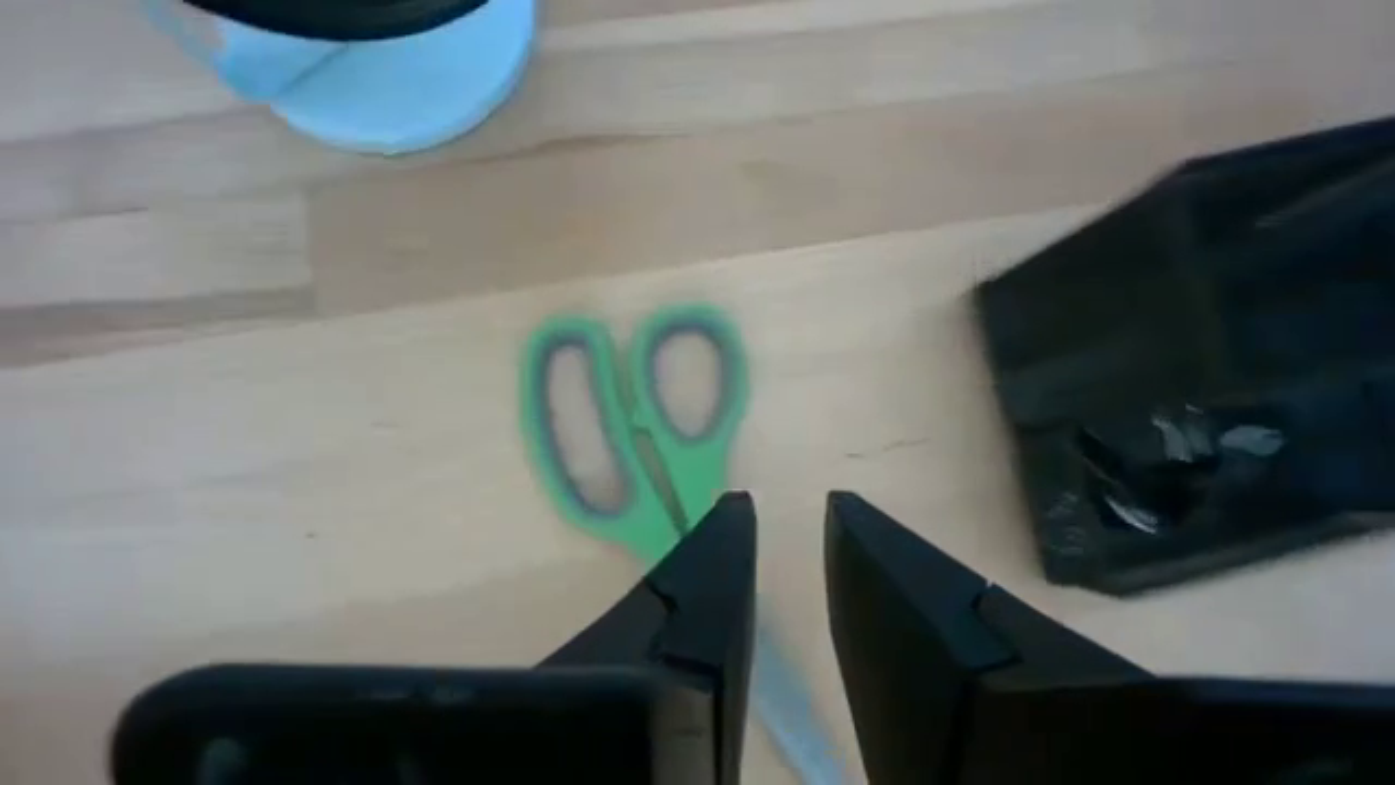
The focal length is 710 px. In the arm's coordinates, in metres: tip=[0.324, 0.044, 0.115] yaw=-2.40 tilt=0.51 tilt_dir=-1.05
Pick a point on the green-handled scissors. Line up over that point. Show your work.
Green-handled scissors: pixel (641, 526)
Where the gripper would land: (689, 514)
Offset right in the picture ≈ -0.016 m
Offset up in the picture ≈ -0.004 m
Picture right, in the arm's axes = (cos(yaw), sin(yaw)) = (cos(-2.40), sin(-2.40)) = (-0.737, -0.675)
Picture up, in the arm's axes = (-sin(yaw), cos(yaw)) = (0.675, -0.737)
Move = offset right × picture right + offset up × picture up = -0.016 × (-0.737, -0.675) + (-0.004) × (0.675, -0.737) = (0.009, 0.014) m
Target = tip + move = (0.324, 0.044) + (0.009, 0.014) = (0.333, 0.058) m
Length of the move = √(0.009² + 0.014²) = 0.017 m
Lined up to begin with (within 0.02 m)? 0.017 < 0.02, so yes
